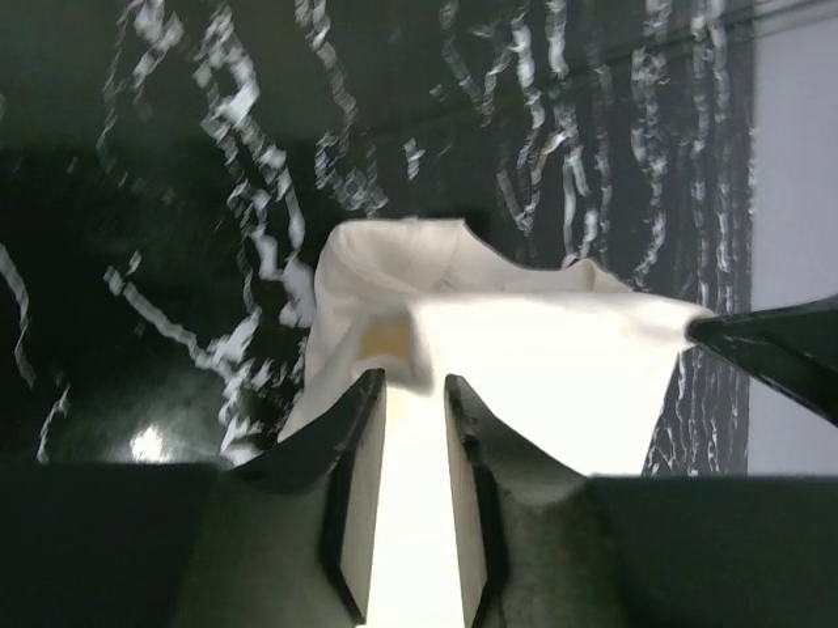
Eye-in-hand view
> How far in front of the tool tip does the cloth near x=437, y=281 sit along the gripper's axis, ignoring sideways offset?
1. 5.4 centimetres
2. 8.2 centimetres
2
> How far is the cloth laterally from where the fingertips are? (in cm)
0.9 centimetres right
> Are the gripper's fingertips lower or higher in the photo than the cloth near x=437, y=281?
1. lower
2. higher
1
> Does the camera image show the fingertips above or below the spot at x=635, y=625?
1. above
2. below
1
